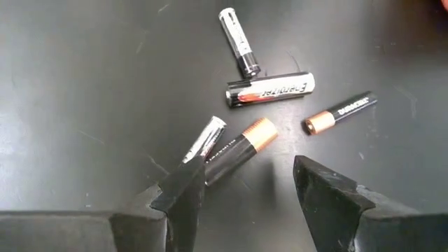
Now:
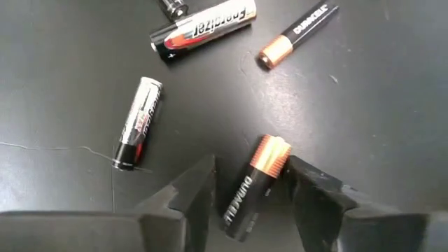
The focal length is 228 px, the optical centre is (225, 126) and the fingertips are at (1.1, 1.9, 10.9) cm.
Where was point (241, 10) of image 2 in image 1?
[302, 86]
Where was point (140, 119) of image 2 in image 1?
[204, 149]
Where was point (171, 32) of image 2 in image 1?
[245, 88]
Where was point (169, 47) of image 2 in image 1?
[240, 99]
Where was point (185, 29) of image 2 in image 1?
[256, 89]
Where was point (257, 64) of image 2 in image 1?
[302, 127]
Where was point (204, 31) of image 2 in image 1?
[270, 94]
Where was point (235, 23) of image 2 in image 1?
[295, 93]
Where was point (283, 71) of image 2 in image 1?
[321, 139]
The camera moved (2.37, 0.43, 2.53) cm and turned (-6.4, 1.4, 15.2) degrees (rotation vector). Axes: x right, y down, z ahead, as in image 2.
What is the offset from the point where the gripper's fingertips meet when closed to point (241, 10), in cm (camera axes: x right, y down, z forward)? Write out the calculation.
In image 1: (302, 86)
Lens distortion: small
Without the rotation = (302, 86) rotated by (6.4, -1.4, -15.2) degrees = (281, 41)
Parallax in x = 281 - 241 = 40 px
Pixels from centre = 281 - 225 = 56 px
Depth = (focal length · move right - pixels from centre · move ahead) / parallax = (228 · 2.37 - 56 · 2.53) / 40 = (540.36 - 141.68) / 40 = 398.68 / 40 = 10.0 cm
Right of the camera = (x - centre x) · depth / focal length = (241 - 225) · 10.0 / 228 = 0.7 cm
Down from the camera = (y - centre y) · depth / focal length = (10 - 126) · 10.0 / 228 = -5.1 cm
Offset = (right, down, depth) - fingertips = (0.7, -5.1, 10.0) - (1.1, 1.9, 10.9) = (-0.4, -7.0, -0.9) cm
Between the fingers? no
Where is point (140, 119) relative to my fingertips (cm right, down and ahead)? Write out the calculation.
In image 1: (204, 149)
Lens distortion: small
Without the rotation = (204, 149) rotated by (6.4, -1.4, -15.2) degrees = (202, 129)
Parallax in x = 202 - 140 = 62 px
Pixels from centre = 202 - 225 = -23 px
Depth = (focal length · move right - pixels from centre · move ahead) / parallax = (228 · 2.37 - (-23) · 2.53) / 62 = (540.36 - (-58.19)) / 62 = 598.55 / 62 = 9.7 cm
Right of the camera = (x - centre x) · depth / focal length = (140 - 225) · 9.7 / 228 = -3.6 cm
Down from the camera = (y - centre y) · depth / focal length = (119 - 126) · 9.7 / 228 = -0.3 cm
Offset = (right, down, depth) - fingertips = (-3.6, -0.3, 9.7) - (1.1, 1.9, 10.9) = (-4.7, -2.2, -1.2) cm
Between the fingers? no
